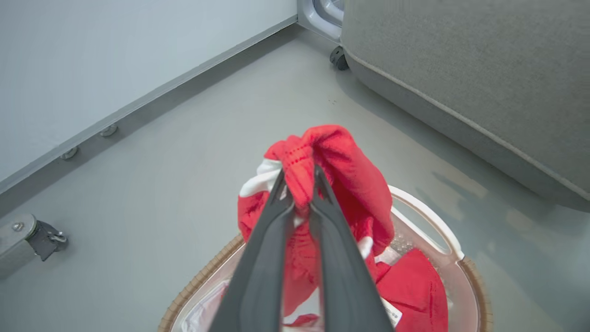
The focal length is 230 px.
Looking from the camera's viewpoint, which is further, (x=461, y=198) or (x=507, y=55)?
(x=461, y=198)

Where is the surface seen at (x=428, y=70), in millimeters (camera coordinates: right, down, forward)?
(212, -140, 352)

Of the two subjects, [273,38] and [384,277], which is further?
[273,38]

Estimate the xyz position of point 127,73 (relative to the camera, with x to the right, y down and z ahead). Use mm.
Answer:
(-317, -161, 413)

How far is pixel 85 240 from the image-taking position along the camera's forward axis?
0.388m

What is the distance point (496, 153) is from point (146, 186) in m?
0.640

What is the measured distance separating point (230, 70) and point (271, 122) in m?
0.219

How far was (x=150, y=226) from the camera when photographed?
399mm

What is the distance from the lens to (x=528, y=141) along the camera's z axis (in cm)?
30.6

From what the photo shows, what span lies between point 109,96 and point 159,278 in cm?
34.6

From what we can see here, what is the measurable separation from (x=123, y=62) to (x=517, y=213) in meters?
0.769

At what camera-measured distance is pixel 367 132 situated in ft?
1.613

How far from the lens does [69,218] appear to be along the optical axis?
408 mm

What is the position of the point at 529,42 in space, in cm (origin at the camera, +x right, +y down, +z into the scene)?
(27.2, -13.5, 24.4)

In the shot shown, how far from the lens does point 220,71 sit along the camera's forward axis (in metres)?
0.605

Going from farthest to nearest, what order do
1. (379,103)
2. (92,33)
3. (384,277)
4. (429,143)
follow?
1. (379,103)
2. (429,143)
3. (92,33)
4. (384,277)

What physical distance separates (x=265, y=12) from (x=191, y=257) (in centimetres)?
55.9

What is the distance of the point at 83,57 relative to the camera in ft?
1.151

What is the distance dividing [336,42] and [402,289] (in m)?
0.545

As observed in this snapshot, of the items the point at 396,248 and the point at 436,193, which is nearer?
the point at 396,248

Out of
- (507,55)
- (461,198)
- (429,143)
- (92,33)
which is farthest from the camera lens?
(429,143)

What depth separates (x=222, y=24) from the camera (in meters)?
0.485

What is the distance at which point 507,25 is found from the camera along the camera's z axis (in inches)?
9.88
